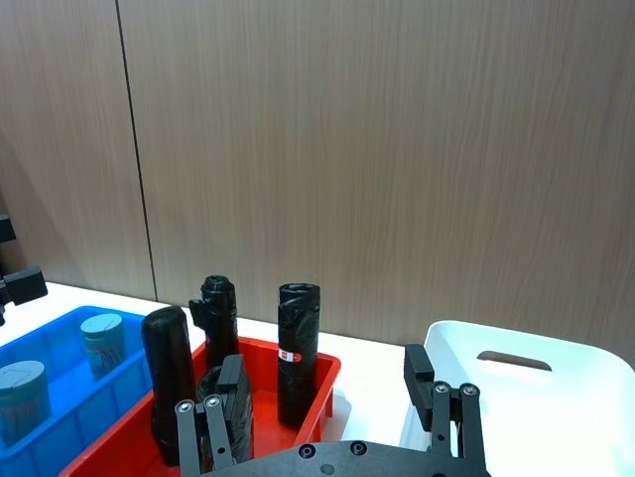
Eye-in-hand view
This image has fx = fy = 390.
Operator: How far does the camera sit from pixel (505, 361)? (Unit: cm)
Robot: Depth: 57.1 centimetres.
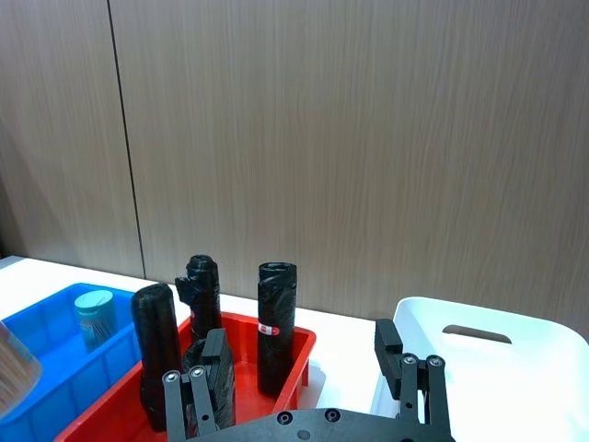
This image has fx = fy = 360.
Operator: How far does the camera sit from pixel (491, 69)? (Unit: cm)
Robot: Depth: 45.8 centimetres.
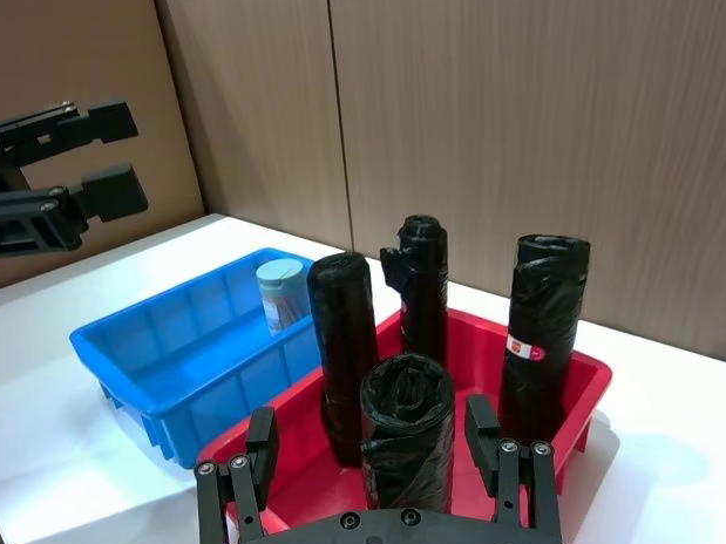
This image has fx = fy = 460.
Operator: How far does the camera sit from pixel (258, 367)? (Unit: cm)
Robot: Depth: 38.6 centimetres.
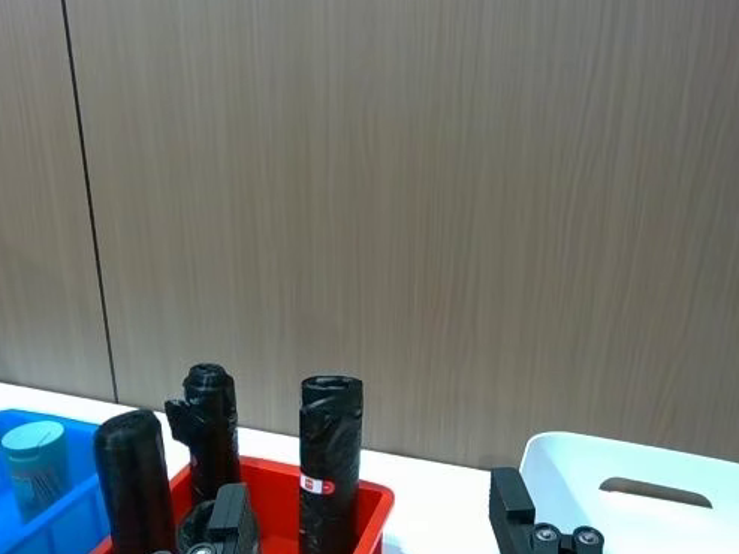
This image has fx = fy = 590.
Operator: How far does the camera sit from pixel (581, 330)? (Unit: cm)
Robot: Depth: 54.9 centimetres.
